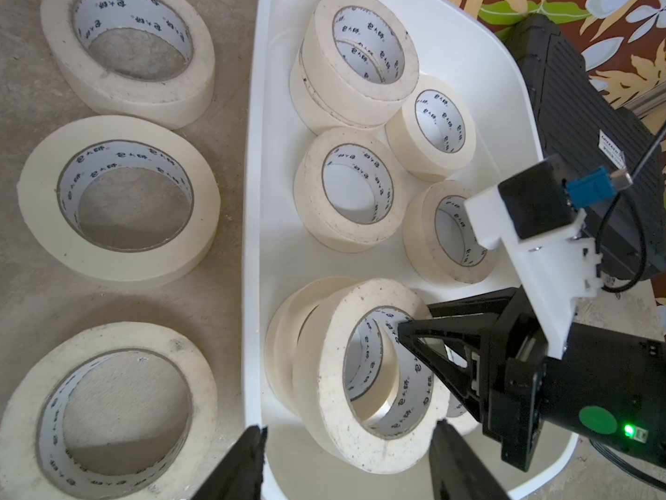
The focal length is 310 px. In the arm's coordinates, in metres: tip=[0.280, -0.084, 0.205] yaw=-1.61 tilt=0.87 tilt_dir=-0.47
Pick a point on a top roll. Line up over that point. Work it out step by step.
Top roll: at (359, 53)
Going straight down, the gripper lands at: (250, 395)
Error right in the image ≈ 0.080 m
Error up in the image ≈ 0.335 m
Image right, in the arm's axes = (cos(yaw), sin(yaw)) = (cos(-1.61), sin(-1.61)) = (-0.039, -0.999)
Image up, in the arm's axes = (-sin(yaw), cos(yaw)) = (0.999, -0.039)
Move = error right × image right + error up × image up = 0.080 × (-0.039, -0.999) + 0.335 × (0.999, -0.039) = (0.332, -0.093) m
Target = tip + move = (0.280, -0.084) + (0.332, -0.093) = (0.612, -0.177) m
Length of the move = √(0.332² + (-0.093)²) = 0.345 m
Lined up to begin with (within 0.02 m)? 0.345 ≥ 0.02, so no
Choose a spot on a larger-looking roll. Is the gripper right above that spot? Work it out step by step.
Larger-looking roll: at (72, 499)
Going straight down, the gripper lands at: (250, 395)
Error right in the image ≈ -0.099 m
Error up in the image ≈ -0.047 m
Image right, in the arm's axes = (cos(yaw), sin(yaw)) = (cos(-1.61), sin(-1.61)) = (-0.039, -0.999)
Image up, in the arm's axes = (-sin(yaw), cos(yaw)) = (0.999, -0.039)
Move = error right × image right + error up × image up = -0.099 × (-0.039, -0.999) + (-0.047) × (0.999, -0.039) = (-0.043, 0.101) m
Target = tip + move = (0.280, -0.084) + (-0.043, 0.101) = (0.237, 0.017) m
Length of the move = √((-0.043)² + 0.101²) = 0.110 m
Lined up (within 0.02 m)? 0.110 ≥ 0.02, so no
